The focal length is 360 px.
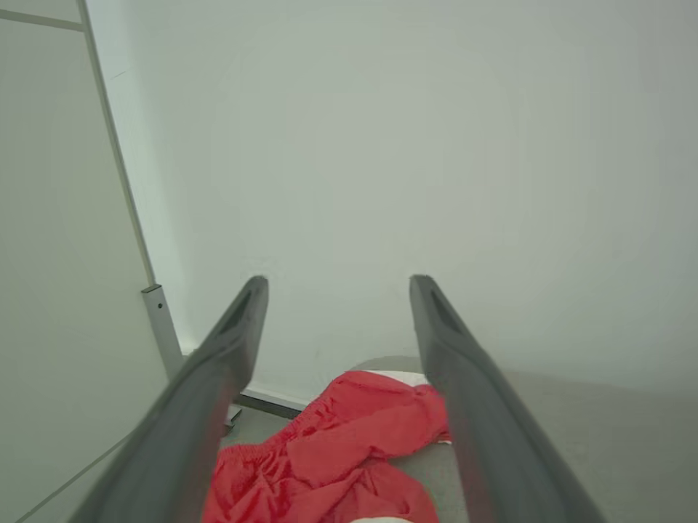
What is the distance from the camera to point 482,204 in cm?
56.5

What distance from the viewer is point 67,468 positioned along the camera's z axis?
2.107ft

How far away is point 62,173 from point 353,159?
0.555 m

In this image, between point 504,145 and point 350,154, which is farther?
point 350,154

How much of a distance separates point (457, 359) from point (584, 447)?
35.5cm

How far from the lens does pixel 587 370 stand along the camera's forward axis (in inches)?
22.18

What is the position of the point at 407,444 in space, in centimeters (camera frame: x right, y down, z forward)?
(5.5, 17.4, 32.9)

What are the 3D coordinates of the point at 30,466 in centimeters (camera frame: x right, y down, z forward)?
(-58.6, 37.9, 58.0)

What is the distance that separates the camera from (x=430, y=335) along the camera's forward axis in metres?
0.089

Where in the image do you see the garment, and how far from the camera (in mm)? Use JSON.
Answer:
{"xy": [341, 449], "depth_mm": 319}

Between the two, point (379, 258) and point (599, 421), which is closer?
point (599, 421)

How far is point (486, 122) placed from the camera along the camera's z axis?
1.760 feet

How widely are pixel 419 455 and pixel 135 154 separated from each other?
2.803 feet

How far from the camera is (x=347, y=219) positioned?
0.658 m

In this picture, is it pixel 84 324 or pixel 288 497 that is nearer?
pixel 288 497

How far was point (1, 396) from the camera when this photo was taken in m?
0.544

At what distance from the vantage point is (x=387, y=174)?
0.611m

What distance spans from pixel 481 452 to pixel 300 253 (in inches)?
26.23
